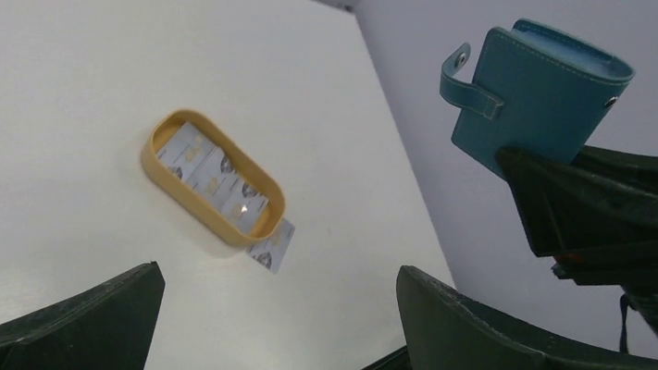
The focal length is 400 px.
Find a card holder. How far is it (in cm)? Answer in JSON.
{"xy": [161, 175], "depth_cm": 46.4}
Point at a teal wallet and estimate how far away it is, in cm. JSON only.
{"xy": [545, 88], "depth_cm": 23.3}
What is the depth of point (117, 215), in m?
0.445
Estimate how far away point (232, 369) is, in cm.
46.9
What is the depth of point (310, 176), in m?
0.653
